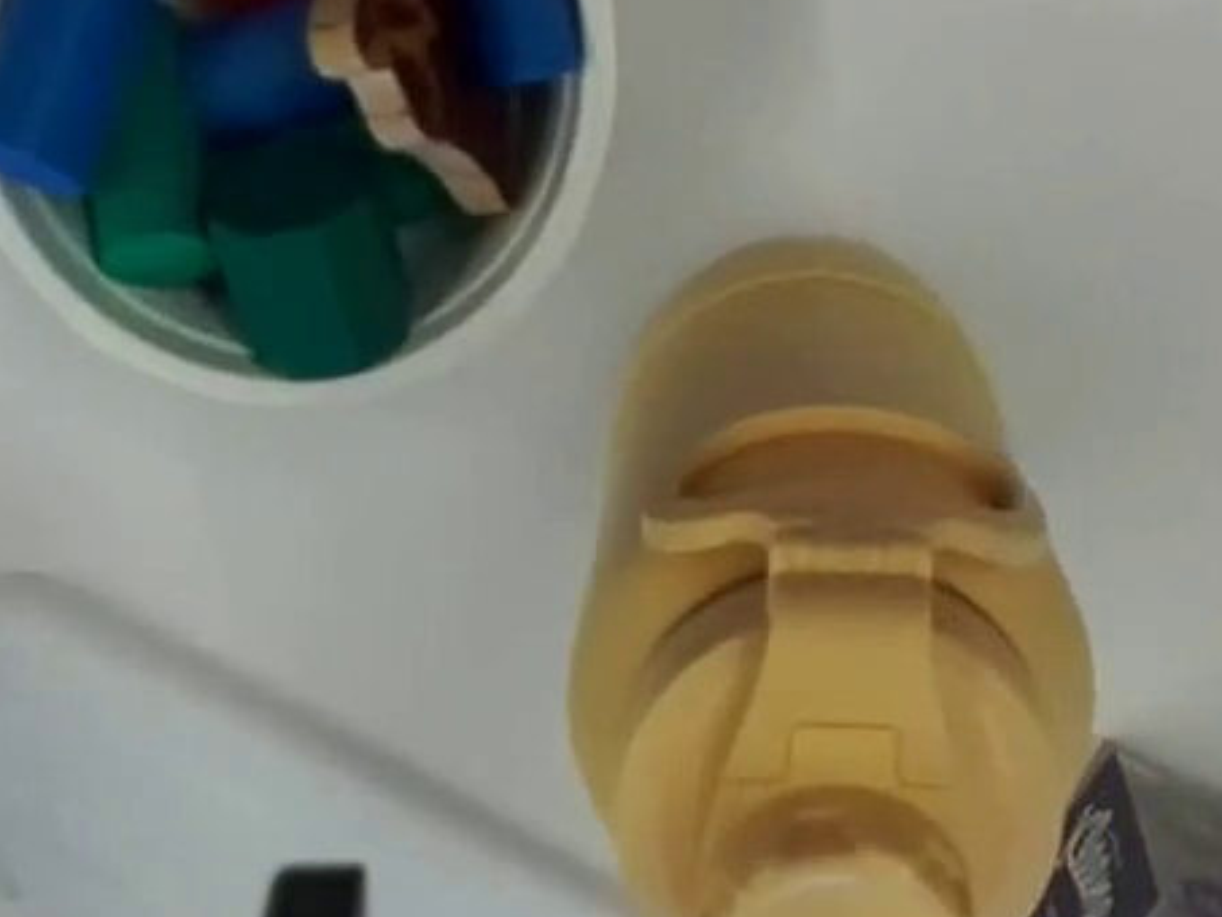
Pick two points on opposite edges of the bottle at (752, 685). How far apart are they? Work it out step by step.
Physical size ≈ 8.2 cm
Edge pixels: (573, 757), (1060, 564)
Size in the image = √((1060 - 573)² + (757 - 564)²) = 524 px
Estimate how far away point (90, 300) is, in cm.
45.6
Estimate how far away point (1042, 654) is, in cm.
30.6
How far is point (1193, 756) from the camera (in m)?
0.538
